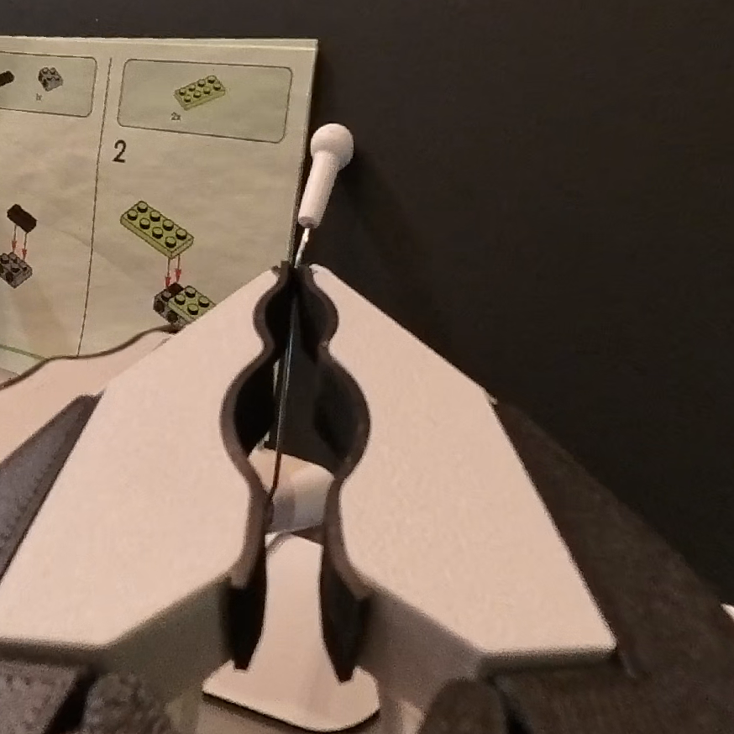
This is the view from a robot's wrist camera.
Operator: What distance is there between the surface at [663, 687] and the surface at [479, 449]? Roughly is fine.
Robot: 3 centimeters
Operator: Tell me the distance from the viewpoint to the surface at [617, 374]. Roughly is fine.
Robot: 15 centimeters or so.
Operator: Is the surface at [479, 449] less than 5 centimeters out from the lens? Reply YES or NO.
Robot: NO
